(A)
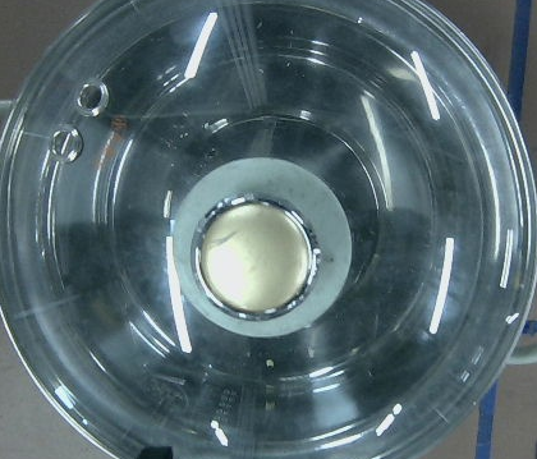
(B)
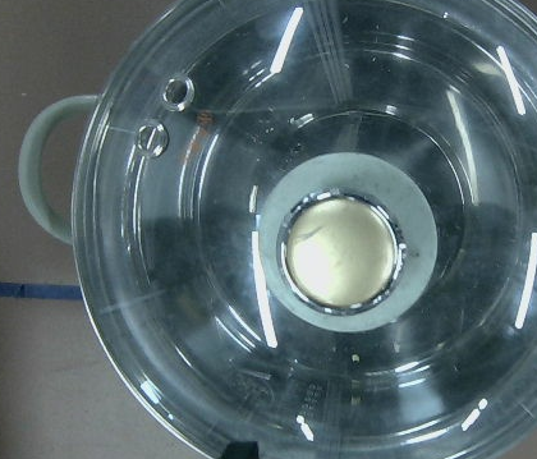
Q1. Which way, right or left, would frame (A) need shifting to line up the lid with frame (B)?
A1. Right.

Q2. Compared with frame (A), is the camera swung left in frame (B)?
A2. Yes.

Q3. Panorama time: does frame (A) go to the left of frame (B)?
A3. No.

